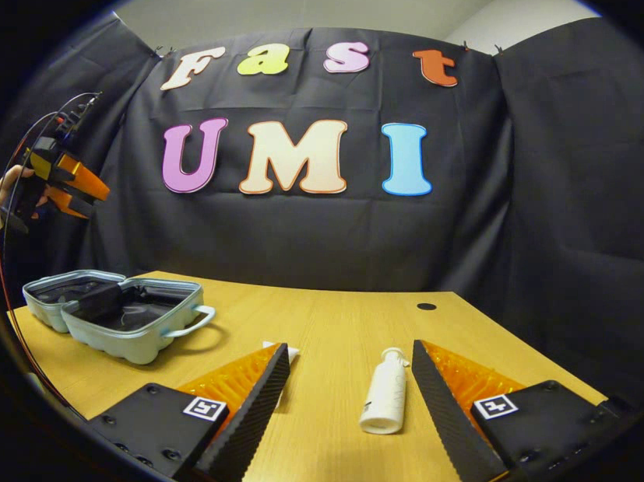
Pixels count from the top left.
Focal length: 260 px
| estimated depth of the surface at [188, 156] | 840 mm |
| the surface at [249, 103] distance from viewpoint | 839 mm |
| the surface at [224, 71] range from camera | 824 mm |
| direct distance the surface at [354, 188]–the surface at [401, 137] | 304 mm |
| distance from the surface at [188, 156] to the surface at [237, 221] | 385 mm |
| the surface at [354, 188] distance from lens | 857 mm |
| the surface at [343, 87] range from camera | 849 mm |
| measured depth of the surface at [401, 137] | 839 mm |
